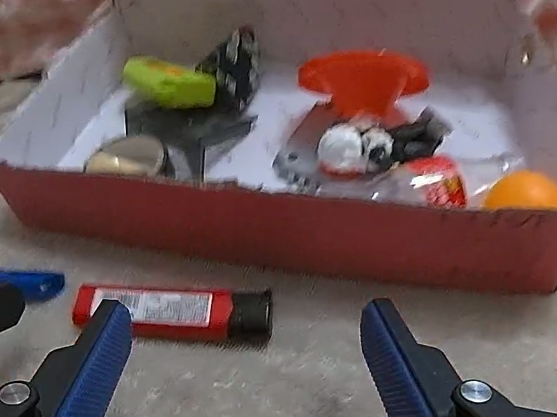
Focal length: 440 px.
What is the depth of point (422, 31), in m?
0.25
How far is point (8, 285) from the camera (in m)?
0.14
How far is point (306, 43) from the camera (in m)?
0.28
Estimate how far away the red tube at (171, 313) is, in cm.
17.1
